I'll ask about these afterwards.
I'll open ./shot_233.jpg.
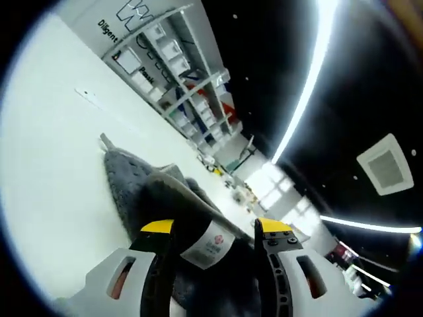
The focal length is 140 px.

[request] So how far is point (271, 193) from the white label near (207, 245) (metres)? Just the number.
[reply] 6.35
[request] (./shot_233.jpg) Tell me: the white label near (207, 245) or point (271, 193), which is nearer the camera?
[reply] white label near (207, 245)
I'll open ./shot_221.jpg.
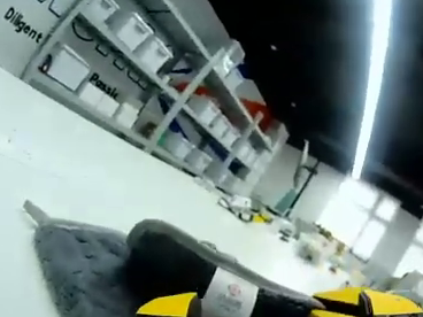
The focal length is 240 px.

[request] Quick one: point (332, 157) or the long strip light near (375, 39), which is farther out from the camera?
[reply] point (332, 157)
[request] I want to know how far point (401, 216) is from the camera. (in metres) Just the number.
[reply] 4.61
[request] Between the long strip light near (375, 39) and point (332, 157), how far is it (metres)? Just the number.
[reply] 4.11
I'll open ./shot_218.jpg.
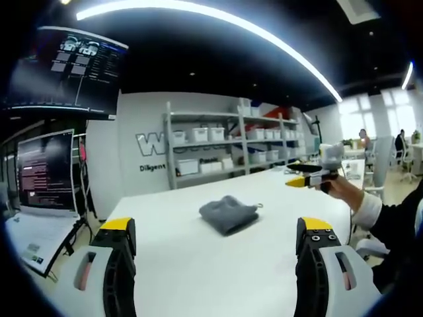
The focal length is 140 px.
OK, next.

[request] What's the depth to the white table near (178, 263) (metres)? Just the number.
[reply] 0.27
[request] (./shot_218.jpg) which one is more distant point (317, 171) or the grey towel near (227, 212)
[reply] grey towel near (227, 212)
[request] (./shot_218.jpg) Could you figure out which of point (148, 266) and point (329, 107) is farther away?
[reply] point (329, 107)
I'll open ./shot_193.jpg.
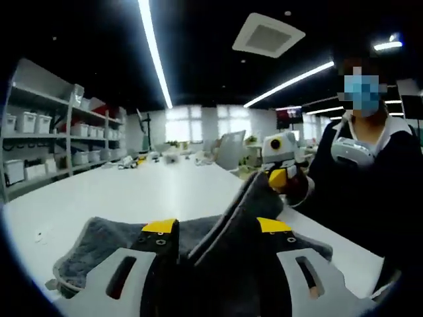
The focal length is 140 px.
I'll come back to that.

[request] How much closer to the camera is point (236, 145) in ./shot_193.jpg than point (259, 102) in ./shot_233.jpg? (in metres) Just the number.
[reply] 2.23
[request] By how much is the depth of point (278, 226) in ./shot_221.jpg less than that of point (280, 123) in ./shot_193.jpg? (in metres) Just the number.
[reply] 1.27
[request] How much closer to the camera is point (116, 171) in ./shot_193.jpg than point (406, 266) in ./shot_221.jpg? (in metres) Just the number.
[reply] 3.23
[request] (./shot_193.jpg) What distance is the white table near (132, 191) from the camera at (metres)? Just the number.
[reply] 0.44
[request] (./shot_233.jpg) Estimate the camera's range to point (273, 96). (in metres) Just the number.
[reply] 2.84
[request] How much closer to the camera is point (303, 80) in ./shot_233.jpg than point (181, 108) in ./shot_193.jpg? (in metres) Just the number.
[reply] 4.28
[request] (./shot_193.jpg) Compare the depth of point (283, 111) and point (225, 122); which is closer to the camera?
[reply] point (283, 111)
